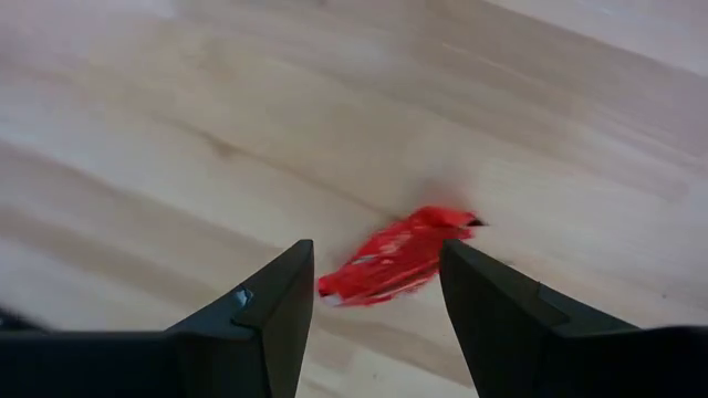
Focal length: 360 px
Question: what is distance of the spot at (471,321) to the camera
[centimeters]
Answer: 8.6 centimetres

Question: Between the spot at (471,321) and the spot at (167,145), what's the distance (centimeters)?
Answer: 16.5 centimetres

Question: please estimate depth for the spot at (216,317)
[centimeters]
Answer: 6.1 centimetres

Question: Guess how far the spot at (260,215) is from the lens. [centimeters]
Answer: 18.6 centimetres

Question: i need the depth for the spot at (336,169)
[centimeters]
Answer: 16.6 centimetres

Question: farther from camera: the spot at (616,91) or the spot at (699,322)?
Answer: the spot at (699,322)

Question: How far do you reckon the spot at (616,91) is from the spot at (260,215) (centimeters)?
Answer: 16.1 centimetres

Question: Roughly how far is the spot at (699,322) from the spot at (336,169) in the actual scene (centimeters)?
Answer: 17.4 centimetres

